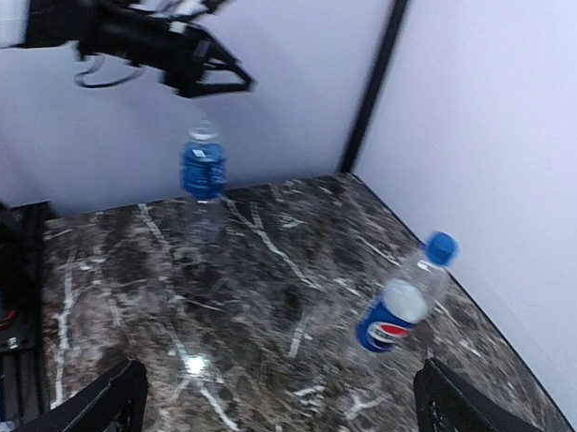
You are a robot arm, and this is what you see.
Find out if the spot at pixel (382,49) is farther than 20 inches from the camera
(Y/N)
Y

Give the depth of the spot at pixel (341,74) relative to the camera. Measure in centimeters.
Roughly 66.3 centimeters.

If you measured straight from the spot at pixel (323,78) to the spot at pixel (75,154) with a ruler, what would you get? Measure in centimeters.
Roughly 52.0 centimeters.

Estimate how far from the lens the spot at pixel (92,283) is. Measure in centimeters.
Maybe 41.1 centimeters.

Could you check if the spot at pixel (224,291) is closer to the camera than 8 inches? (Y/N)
N

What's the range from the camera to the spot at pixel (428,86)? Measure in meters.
That's 0.600 meters.

